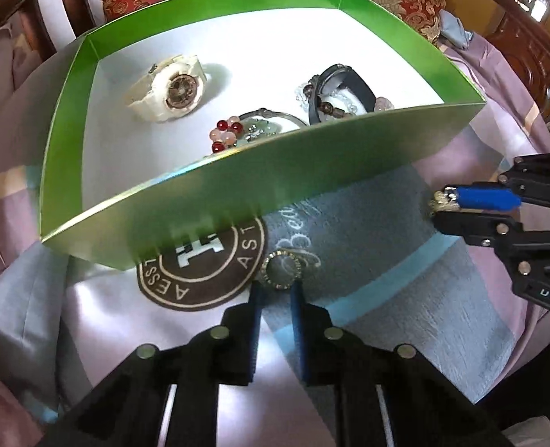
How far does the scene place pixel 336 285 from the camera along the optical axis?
0.431ft

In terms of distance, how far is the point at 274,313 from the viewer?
0.124 m

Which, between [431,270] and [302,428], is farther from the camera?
[431,270]

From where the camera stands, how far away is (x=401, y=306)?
12.8cm

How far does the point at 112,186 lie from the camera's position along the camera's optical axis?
13.9 centimetres

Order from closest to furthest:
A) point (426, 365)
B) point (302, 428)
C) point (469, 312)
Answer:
1. point (426, 365)
2. point (302, 428)
3. point (469, 312)

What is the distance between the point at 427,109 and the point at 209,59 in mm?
201

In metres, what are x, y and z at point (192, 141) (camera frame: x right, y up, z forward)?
(-0.059, 0.059, 0.158)

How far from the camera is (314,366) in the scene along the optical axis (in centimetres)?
7.3

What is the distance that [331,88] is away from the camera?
170 millimetres

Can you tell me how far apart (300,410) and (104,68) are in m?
0.315

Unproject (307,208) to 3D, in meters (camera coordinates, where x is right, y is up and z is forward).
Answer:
(0.020, 0.009, 0.146)

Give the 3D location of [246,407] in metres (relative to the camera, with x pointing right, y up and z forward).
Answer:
(-0.016, -0.100, 0.102)

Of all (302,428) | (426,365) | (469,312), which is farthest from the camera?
(469,312)

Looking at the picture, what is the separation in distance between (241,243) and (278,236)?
0.070 ft

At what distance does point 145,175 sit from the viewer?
0.146 meters

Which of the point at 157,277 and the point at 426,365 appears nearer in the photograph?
the point at 426,365

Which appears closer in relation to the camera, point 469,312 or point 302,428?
point 302,428

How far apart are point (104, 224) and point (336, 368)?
0.327 ft

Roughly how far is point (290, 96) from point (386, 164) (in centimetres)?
9.4

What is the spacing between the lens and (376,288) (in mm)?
132

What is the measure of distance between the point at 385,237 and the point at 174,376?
0.456ft

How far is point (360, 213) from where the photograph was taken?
14.8cm
